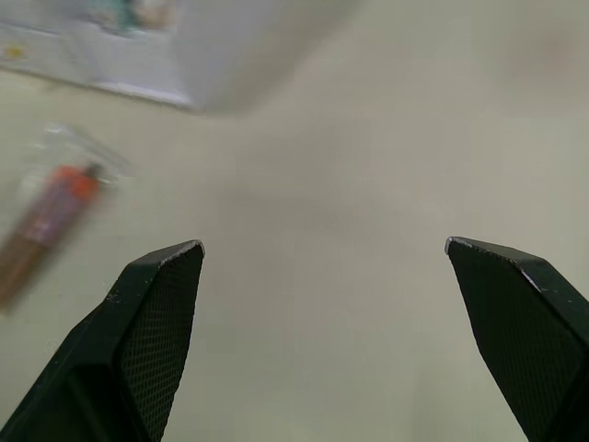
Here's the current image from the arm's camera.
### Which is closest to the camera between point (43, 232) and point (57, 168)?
point (43, 232)

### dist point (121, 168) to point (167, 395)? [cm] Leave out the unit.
24.1

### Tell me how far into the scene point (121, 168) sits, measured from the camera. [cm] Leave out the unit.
27.7

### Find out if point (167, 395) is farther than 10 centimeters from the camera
no

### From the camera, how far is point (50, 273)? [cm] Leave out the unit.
23.6

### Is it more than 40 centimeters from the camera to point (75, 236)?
no

